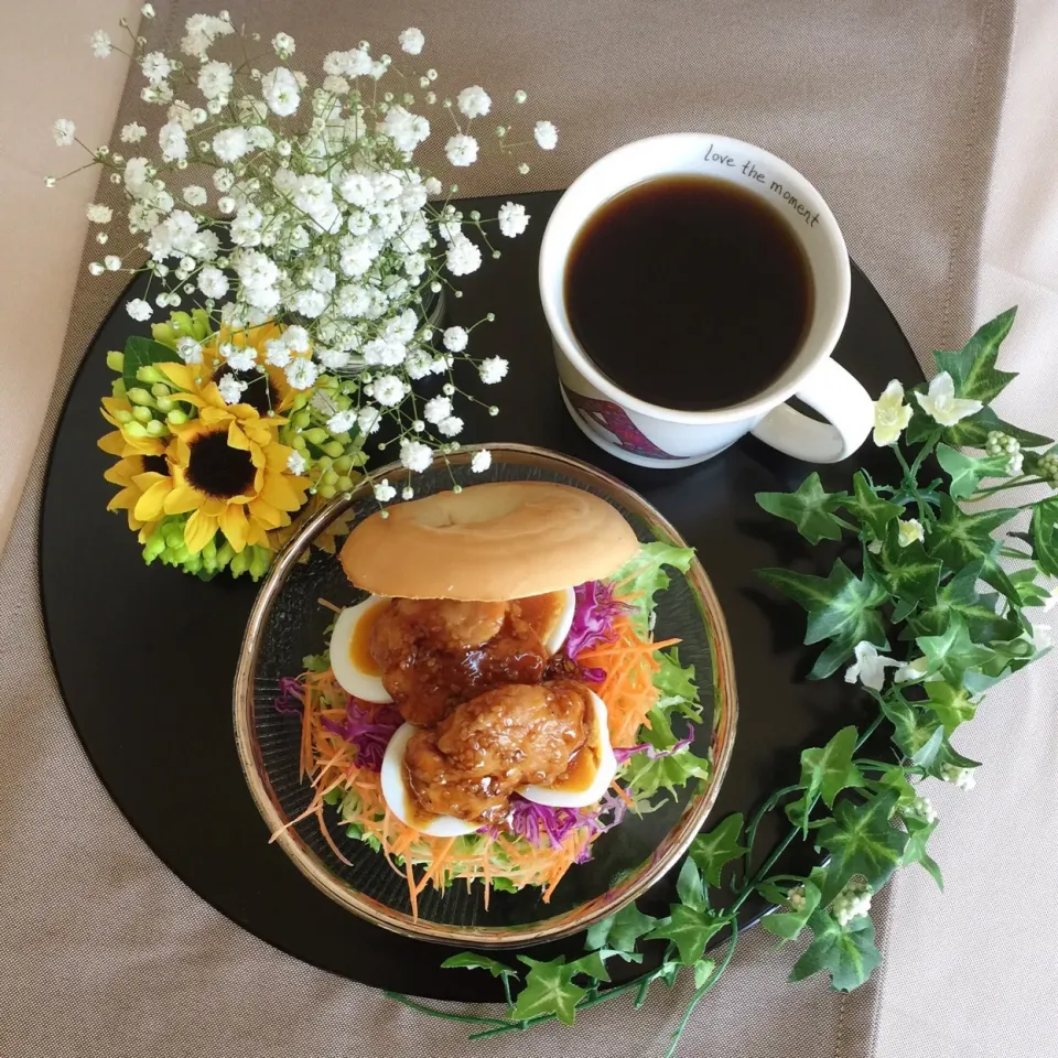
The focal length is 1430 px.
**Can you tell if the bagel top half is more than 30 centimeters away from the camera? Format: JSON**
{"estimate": true}

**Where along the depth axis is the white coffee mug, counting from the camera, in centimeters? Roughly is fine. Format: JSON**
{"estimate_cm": 44}

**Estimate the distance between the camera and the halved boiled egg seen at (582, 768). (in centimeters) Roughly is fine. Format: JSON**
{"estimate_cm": 47}

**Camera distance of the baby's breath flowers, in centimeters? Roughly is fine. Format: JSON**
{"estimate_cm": 43}

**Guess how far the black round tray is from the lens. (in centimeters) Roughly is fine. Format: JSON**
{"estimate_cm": 51}

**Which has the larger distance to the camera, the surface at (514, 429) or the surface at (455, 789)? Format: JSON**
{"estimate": "surface at (514, 429)"}

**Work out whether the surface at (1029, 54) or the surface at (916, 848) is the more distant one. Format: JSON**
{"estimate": "surface at (1029, 54)"}

